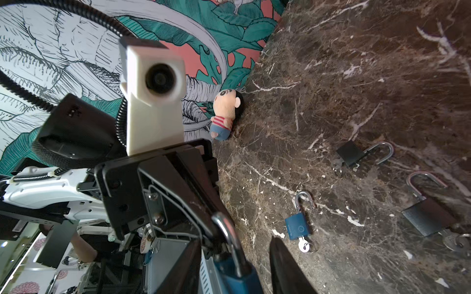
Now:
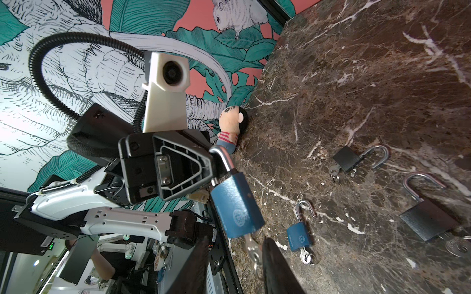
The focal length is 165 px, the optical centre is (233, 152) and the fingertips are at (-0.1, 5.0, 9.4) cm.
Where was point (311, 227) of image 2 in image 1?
[310, 217]
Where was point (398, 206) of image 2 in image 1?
[399, 202]
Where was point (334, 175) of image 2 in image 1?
[336, 168]
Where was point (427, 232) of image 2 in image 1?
[427, 228]
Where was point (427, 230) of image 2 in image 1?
[427, 226]
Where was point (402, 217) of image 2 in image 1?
[404, 213]
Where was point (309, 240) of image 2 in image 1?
[308, 230]
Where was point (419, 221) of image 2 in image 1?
[420, 218]
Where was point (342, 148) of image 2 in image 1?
[346, 143]
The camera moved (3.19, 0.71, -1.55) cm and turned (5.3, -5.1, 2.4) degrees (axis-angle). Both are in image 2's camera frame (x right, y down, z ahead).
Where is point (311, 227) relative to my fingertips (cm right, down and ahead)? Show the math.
In image 1: (310, 217)
Lens distortion: small
Without the rotation = (310, 217) rotated by (-5.3, 5.1, -2.4) degrees = (336, 235)
Shift in x = 336 - 311 = 25 px
Pixels from centre = 336 - 233 = 103 px
Depth = (focal length · move right - pixels from centre · move ahead) / shift = (165 · 3.19 - 103 · (-1.55)) / 25 = (526.35 - (-159.65)) / 25 = 686 / 25 = 27.4 cm
Right of the camera ≈ 12.9 cm
Down from the camera ≈ 11.6 cm
Offset = (right, down, depth) - fingertips = (12.9, 11.6, 27.4) - (-0.1, 5.0, 9.4) = (13.0, 6.6, 18.0) cm
Between the fingers? no
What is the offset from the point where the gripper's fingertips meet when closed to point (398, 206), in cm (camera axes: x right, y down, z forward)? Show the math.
In image 1: (399, 202)
Lens distortion: small
Without the rotation = (399, 202) rotated by (-5.3, 5.1, -2.4) degrees = (441, 217)
Shift in x = 441 - 398 = 43 px
Pixels from centre = 441 - 233 = 208 px
Depth = (focal length · move right - pixels from centre · move ahead) / shift = (165 · 3.19 - 208 · (-1.55)) / 43 = (526.35 - (-322.4)) / 43 = 848.75 / 43 = 19.7 cm
Right of the camera ≈ 19.7 cm
Down from the camera ≈ 6.1 cm
Offset = (right, down, depth) - fingertips = (19.7, 6.1, 19.7) - (-0.1, 5.0, 9.4) = (19.8, 1.1, 10.3) cm
Between the fingers? no
